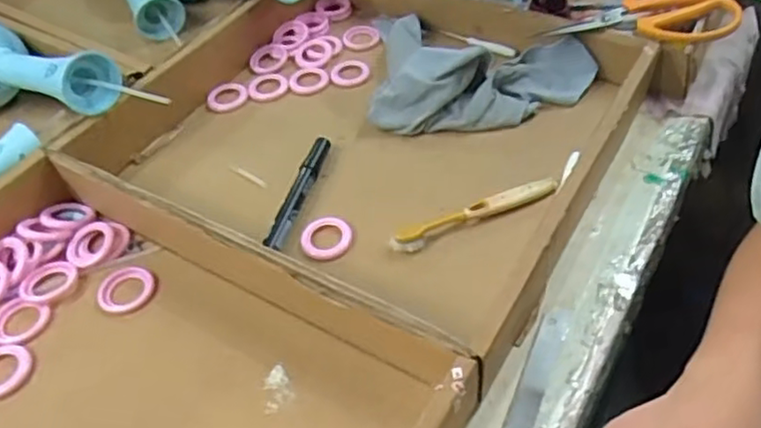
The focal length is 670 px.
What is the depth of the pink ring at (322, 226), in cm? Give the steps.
Edge pixels: (299, 238), (353, 238)
Physical span parallel to the image plane ≈ 4.0 cm
Span in pixels = 353 − 299 = 54 px
Distance = focal length × physical span / span in pixels = 670 × 4.0 / 54 = 49.6 cm
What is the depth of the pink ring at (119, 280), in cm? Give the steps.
Edge pixels: (97, 289), (156, 289)
Physical span parallel to the image plane ≈ 4.2 cm
Span in pixels = 156 − 97 = 59 px
Distance = focal length × physical span / span in pixels = 670 × 4.2 / 59 = 47.7 cm
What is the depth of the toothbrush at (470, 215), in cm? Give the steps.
Edge pixels: (392, 247), (558, 181)
Physical span parallel to the image plane ≈ 13.6 cm
Span in pixels = √((558 − 392)² + (247 − 181)²) = 179 px
Distance = focal length × physical span / span in pixels = 670 × 13.6 / 179 = 50.9 cm
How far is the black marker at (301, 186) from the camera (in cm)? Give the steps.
Edge pixels: (326, 137), (271, 248)
Physical span parallel to the image plane ≈ 9.8 cm
Span in pixels = √((326 − 271)² + (248 − 137)²) = 124 px
Distance = focal length × physical span / span in pixels = 670 × 9.8 / 124 = 53.0 cm
